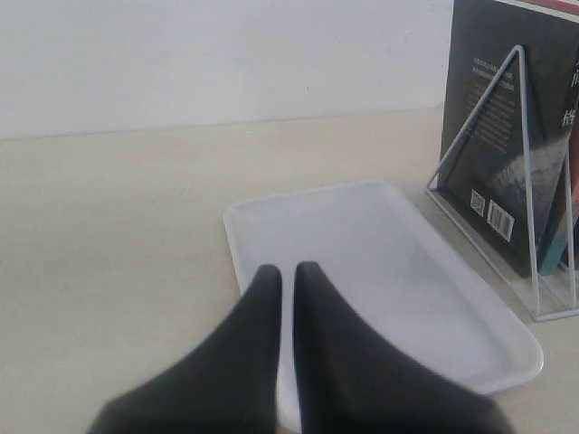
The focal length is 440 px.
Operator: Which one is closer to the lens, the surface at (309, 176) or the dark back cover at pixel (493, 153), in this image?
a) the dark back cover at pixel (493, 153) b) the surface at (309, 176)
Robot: a) the dark back cover at pixel (493, 153)
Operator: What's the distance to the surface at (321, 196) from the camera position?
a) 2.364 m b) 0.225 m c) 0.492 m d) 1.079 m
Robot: c) 0.492 m
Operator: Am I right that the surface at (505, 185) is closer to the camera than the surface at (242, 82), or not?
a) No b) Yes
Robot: b) Yes
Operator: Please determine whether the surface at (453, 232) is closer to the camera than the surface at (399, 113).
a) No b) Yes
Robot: b) Yes
